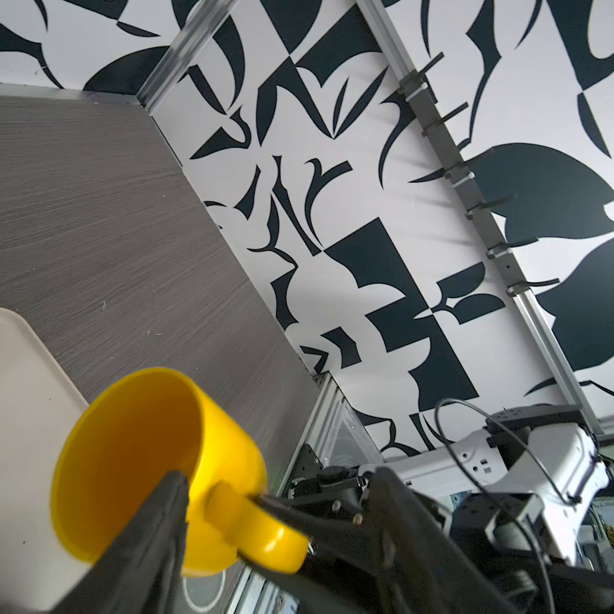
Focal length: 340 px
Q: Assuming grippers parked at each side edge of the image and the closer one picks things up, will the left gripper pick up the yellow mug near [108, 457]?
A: yes
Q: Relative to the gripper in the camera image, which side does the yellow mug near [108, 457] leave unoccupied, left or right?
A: right
